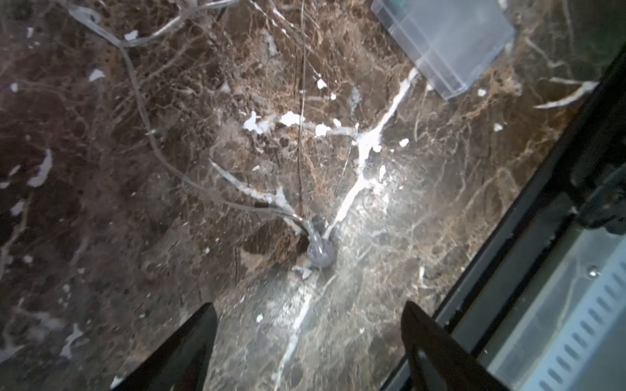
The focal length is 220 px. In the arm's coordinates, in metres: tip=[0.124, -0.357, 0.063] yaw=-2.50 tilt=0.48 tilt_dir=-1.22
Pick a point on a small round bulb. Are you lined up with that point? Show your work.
Small round bulb: pixel (320, 251)
Going straight down, the gripper lands at: (296, 271)
Gap right in the image ~ 0.016 m
Gap up in the image ~ 0.011 m
Image right, in the arm's axes = (cos(yaw), sin(yaw)) = (cos(-2.50), sin(-2.50)) = (-0.801, -0.598)
Image up, in the arm's axes = (-sin(yaw), cos(yaw)) = (0.598, -0.801)
Move = gap right * image right + gap up * image up = 0.016 * (-0.801, -0.598) + 0.011 * (0.598, -0.801) = (-0.006, -0.018) m
Target = tip + move = (0.124, -0.357) + (-0.006, -0.018) = (0.118, -0.375) m
Length of the move = sqrt((-0.006)**2 + (-0.018)**2) = 0.019 m
Lined up (within 0.02 m)? 0.019 < 0.02, so yes
